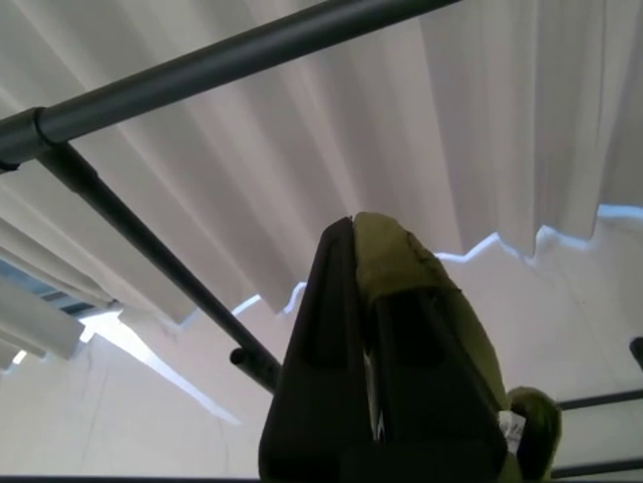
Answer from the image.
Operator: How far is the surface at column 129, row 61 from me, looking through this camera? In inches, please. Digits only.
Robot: 34.7
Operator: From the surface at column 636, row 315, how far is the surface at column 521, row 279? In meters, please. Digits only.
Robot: 0.296
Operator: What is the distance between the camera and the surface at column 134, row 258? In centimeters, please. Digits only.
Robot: 136.6
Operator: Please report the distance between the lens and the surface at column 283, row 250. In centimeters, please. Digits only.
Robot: 138.2
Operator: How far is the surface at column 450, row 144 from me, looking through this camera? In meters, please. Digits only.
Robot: 1.067
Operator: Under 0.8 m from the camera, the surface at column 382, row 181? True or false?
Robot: false
